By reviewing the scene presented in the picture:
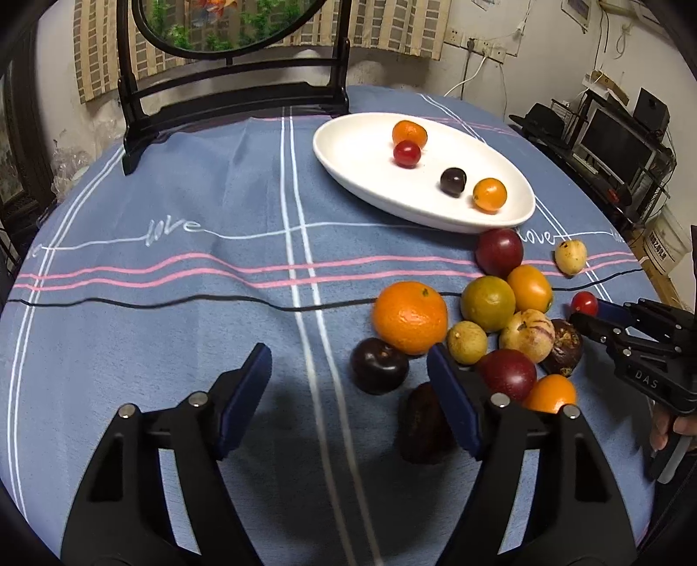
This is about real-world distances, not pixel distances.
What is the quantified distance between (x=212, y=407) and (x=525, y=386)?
0.147 metres

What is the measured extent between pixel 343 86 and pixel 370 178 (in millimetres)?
208

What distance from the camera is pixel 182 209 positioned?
20.3 centimetres

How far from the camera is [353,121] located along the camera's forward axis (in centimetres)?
30.6

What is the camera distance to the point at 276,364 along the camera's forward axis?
13.9 cm

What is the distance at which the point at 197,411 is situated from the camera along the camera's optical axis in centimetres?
6.4

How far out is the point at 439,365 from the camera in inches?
3.87

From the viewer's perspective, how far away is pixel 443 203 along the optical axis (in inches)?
9.65

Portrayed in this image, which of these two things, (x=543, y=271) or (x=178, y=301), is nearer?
(x=178, y=301)

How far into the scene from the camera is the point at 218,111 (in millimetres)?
321

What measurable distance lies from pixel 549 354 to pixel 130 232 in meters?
0.364

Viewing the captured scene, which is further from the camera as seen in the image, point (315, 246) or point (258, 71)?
point (258, 71)

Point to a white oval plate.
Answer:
[349, 174]

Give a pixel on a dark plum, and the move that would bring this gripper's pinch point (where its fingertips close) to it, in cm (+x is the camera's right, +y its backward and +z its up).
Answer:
[379,366], offset (1.6, 0.3, -1.0)

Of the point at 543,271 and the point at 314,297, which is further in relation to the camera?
the point at 543,271

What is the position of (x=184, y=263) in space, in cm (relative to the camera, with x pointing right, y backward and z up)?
(-11.5, -16.3, 0.9)

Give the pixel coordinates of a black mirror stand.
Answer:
[130, 112]

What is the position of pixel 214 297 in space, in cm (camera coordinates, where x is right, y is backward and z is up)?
(-8.2, -15.1, -1.3)

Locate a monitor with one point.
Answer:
(619, 144)

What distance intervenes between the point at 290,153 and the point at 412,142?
0.141 m

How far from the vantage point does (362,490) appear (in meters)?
0.102
